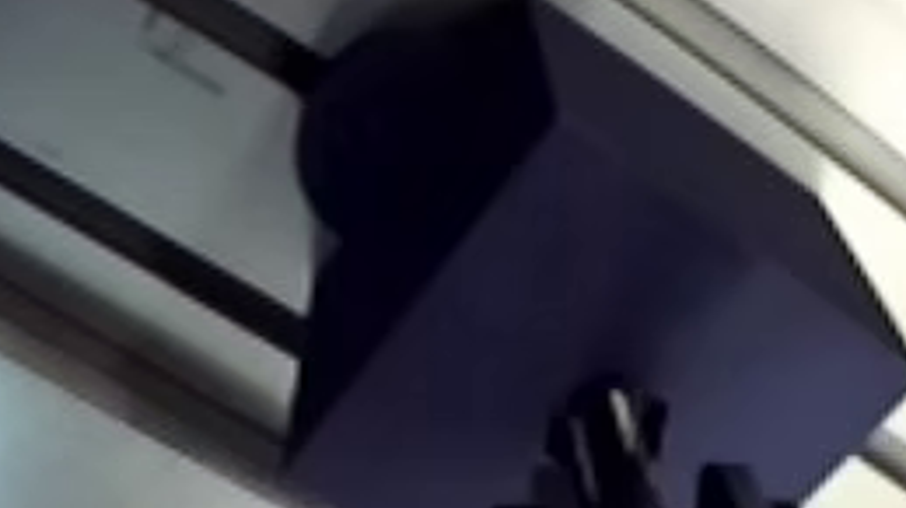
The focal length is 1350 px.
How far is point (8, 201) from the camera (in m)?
0.27
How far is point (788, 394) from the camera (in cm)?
20.4
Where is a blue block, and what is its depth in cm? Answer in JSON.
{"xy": [582, 243], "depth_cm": 19.2}
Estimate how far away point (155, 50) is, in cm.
24.9
